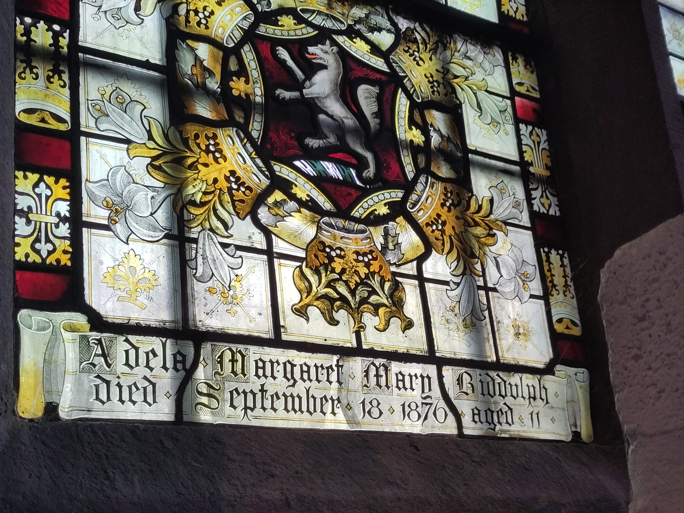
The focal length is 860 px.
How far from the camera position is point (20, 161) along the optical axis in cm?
223

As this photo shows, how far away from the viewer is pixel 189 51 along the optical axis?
268 cm

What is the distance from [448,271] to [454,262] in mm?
45

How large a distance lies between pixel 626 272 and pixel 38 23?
2.02 metres

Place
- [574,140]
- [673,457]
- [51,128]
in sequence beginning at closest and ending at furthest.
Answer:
[673,457] < [51,128] < [574,140]

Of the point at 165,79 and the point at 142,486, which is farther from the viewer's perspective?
the point at 165,79

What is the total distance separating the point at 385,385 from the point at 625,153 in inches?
55.5

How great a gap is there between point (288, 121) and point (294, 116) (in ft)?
0.10

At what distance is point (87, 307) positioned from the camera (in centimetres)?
218

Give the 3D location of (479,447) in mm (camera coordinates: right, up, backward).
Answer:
(411, -572, -2574)

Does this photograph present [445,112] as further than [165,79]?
Yes

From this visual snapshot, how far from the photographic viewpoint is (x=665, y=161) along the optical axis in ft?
10.4

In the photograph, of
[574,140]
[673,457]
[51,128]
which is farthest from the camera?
[574,140]

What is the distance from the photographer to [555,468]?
8.76ft

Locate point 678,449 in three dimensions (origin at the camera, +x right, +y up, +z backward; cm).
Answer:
(31, -18, -79)

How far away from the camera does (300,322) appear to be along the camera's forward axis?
2.50 meters

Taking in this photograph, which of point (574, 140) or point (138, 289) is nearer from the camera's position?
point (138, 289)

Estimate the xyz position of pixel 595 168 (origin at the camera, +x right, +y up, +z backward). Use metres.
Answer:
(0.97, 0.34, -3.29)

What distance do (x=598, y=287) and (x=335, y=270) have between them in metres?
1.04

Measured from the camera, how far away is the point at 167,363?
7.35 ft

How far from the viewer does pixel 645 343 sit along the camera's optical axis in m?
0.84

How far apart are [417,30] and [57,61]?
142 cm

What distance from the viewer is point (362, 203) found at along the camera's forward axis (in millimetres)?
2827
